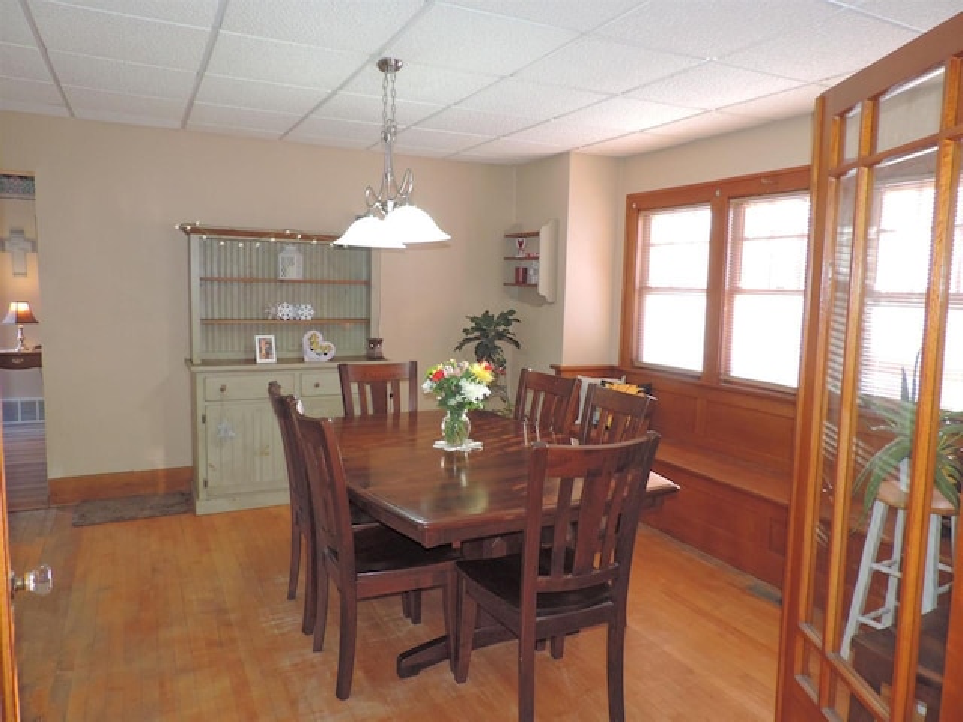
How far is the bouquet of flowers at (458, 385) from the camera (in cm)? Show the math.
Opposite edges: (422, 384), (492, 384)
Real size: about 29.8 cm
Size in the image = 492 - 422 = 70 px
Focal length: about 710 px
Distance from the camera = focal length * real size / size in the image = 710 * 29.8 / 70 = 302.3 cm
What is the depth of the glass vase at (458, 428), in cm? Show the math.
Opposite edges: (456, 409), (456, 447)
Real size: about 16.4 cm
Size in the image = 447 - 409 = 38 px
Distance from the camera = focal length * real size / size in the image = 710 * 16.4 / 38 = 306.4 cm
